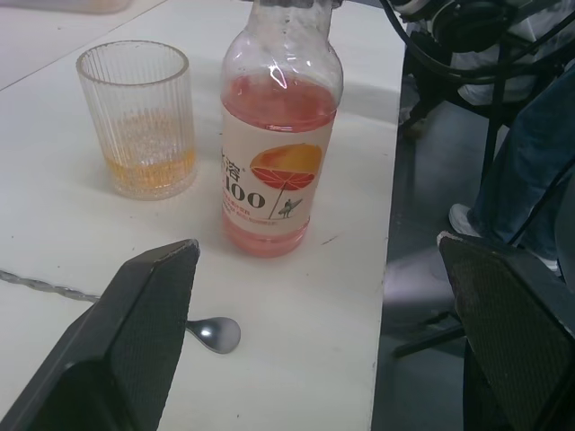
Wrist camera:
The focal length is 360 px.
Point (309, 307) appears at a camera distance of 0.224 metres.
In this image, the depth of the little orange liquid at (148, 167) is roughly 0.244 metres.
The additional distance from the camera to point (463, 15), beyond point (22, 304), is 0.083 metres.
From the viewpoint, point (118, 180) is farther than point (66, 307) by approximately 0.050 metres.
